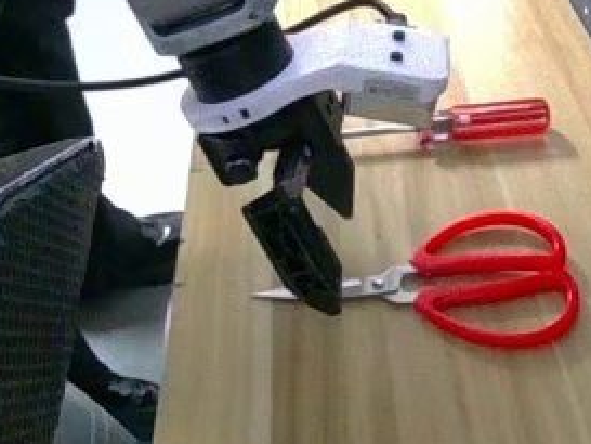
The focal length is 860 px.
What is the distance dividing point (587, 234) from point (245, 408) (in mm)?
203

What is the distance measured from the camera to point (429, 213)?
493 mm

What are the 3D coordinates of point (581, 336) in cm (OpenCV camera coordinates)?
(13.7, 5.4, 42.0)

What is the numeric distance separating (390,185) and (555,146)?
104 mm

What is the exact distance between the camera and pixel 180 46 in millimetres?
359

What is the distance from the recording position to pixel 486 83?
573 mm

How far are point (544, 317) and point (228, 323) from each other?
0.160 meters

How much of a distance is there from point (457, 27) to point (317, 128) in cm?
27.9

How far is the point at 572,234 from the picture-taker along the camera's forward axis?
0.466 metres

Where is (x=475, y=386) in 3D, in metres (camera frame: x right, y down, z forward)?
(0.083, 0.075, 0.408)

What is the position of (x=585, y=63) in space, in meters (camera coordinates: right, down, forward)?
(0.198, -0.108, 0.573)

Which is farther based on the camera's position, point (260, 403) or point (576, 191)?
point (576, 191)

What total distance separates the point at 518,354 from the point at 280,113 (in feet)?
0.530

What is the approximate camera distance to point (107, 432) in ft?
1.688

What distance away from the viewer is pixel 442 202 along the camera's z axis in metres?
0.499

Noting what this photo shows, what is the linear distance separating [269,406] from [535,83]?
0.947 feet

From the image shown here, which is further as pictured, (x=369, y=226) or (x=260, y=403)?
(x=369, y=226)

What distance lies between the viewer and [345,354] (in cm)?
43.2

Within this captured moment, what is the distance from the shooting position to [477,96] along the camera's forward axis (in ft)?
1.851

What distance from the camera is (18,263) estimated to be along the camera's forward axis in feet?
0.255
